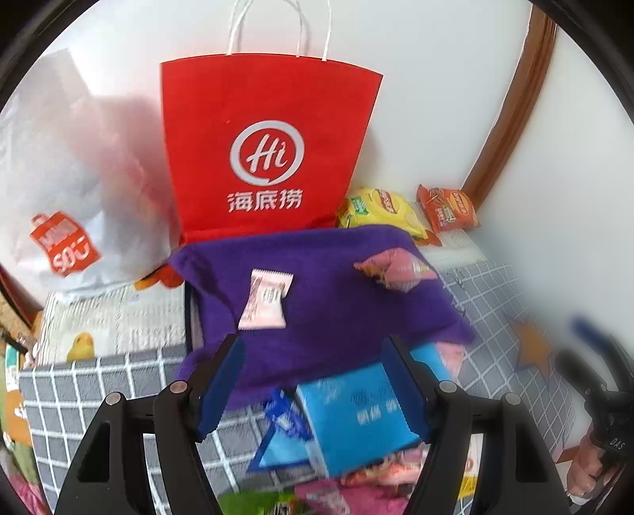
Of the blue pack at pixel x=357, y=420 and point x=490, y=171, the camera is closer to the blue pack at pixel x=357, y=420.
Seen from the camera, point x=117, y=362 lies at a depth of 196 mm.
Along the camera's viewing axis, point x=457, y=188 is 570 mm out.
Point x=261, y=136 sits 228 mm from the camera.
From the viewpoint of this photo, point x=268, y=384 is 214 mm away.
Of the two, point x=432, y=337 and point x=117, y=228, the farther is point x=432, y=337.
